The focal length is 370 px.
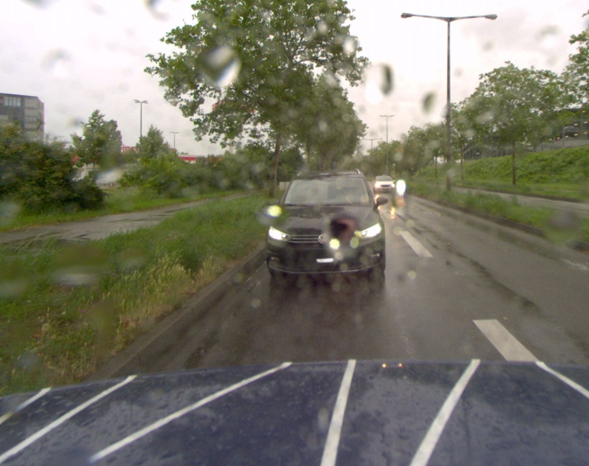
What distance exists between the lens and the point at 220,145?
20.0 metres

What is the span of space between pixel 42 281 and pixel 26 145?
12188 millimetres

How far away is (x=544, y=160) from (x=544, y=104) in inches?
1181

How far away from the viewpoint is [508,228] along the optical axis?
9359 mm

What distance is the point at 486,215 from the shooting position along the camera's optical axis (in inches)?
447

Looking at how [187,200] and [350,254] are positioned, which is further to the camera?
[187,200]

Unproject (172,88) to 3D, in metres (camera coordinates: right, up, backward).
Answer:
(-4.28, 5.22, -13.44)

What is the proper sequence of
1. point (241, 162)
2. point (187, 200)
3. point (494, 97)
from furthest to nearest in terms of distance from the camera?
1. point (241, 162)
2. point (494, 97)
3. point (187, 200)

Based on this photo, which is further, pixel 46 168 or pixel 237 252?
pixel 46 168

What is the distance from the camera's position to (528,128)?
92.9 feet

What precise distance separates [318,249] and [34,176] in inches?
530

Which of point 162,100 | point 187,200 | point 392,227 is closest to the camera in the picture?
point 392,227

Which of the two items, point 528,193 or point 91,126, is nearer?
point 528,193

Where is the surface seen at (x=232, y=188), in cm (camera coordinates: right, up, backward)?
(-518, 405, -3378)

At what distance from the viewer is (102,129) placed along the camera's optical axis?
29068 millimetres

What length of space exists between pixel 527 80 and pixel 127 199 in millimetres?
29285

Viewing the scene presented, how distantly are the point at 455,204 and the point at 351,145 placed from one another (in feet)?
145

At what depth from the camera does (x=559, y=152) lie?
4930cm

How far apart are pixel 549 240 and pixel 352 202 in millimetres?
4579

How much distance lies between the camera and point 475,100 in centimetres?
2718

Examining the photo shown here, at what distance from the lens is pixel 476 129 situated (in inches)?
1138

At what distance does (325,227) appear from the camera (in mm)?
5367

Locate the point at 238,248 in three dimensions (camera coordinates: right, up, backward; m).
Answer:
(-1.00, -0.28, -7.46)
